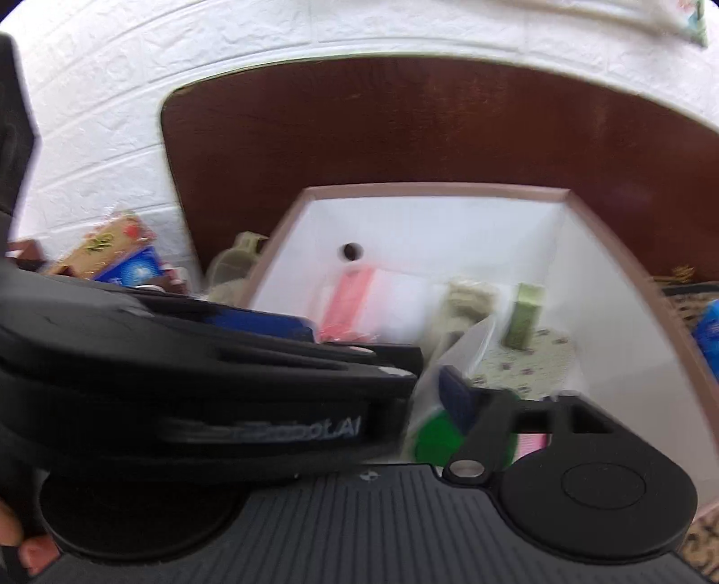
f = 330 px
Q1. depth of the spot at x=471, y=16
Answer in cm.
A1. 22.0 centimeters

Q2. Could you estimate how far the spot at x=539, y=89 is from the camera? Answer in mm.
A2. 235 millimeters

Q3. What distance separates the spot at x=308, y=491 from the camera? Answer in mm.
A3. 52 millimeters

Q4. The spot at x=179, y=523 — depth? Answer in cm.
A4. 3.7 centimeters

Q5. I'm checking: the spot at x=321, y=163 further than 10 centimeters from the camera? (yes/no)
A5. yes

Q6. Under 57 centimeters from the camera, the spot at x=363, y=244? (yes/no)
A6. yes

